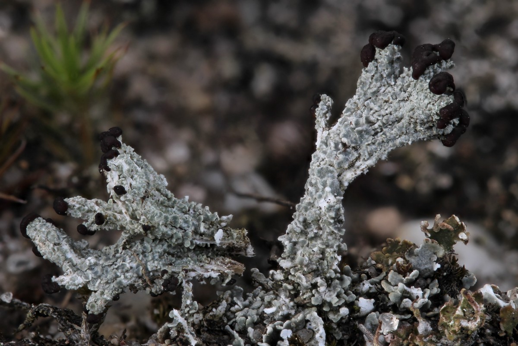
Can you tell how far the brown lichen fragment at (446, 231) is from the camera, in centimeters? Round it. About 4 cm.
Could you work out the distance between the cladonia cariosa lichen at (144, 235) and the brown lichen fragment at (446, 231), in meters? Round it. About 0.02 m.
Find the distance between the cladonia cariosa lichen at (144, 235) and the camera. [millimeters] About 35 mm.
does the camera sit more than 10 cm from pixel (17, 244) No.
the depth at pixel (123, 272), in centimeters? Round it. About 3 cm.
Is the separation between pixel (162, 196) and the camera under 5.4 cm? Yes.
